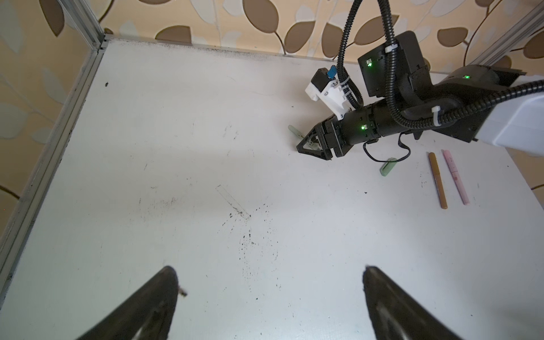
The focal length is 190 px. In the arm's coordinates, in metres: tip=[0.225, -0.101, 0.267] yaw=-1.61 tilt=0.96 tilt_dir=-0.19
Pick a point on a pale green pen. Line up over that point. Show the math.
Pale green pen: at (293, 130)
Going straight down, the gripper lands at: (241, 275)
Offset right in the picture ≈ 0.104 m
Offset up in the picture ≈ 0.286 m
Picture right, in the arm's axes = (cos(yaw), sin(yaw)) = (cos(-1.61), sin(-1.61)) = (-0.039, -0.999)
Picture up, in the arm's axes = (-sin(yaw), cos(yaw)) = (0.999, -0.039)
Move = offset right × picture right + offset up × picture up = 0.104 × (-0.039, -0.999) + 0.286 × (0.999, -0.039) = (0.282, -0.115) m
Goal = tip + move = (0.225, -0.101) + (0.282, -0.115) = (0.507, -0.216) m
Distance to move = √(0.282² + (-0.115)²) = 0.305 m
Lined up before moving (within 0.02 m)? 0.305 ≥ 0.02, so no
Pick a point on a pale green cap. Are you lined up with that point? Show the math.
Pale green cap: at (388, 166)
Going straight down, the gripper lands at: (241, 275)
Offset right in the picture ≈ 0.327 m
Offset up in the picture ≈ 0.210 m
Picture right, in the arm's axes = (cos(yaw), sin(yaw)) = (cos(-1.61), sin(-1.61)) = (-0.039, -0.999)
Picture up, in the arm's axes = (-sin(yaw), cos(yaw)) = (0.999, -0.039)
Move = offset right × picture right + offset up × picture up = 0.327 × (-0.039, -0.999) + 0.210 × (0.999, -0.039) = (0.197, -0.335) m
Goal = tip + move = (0.225, -0.101) + (0.197, -0.335) = (0.422, -0.436) m
Distance to move = √(0.197² + (-0.335)²) = 0.389 m
Lined up (within 0.02 m)? 0.389 ≥ 0.02, so no
